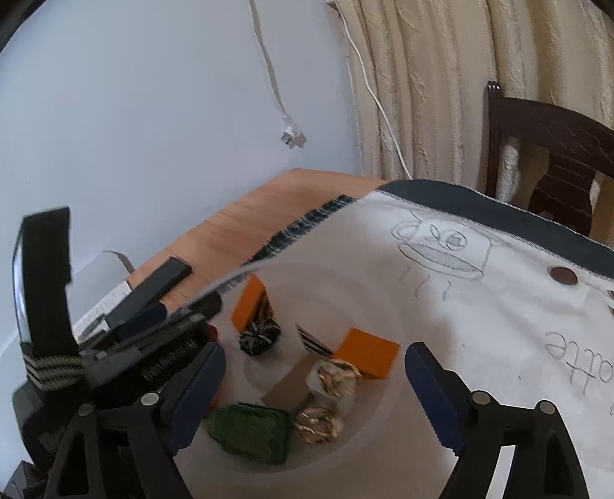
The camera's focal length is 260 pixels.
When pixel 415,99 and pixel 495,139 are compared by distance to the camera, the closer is pixel 495,139.
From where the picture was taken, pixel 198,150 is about 49 cm away.
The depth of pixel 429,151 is 59 cm.
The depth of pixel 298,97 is 61 cm.
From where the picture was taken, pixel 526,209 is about 45 cm away.
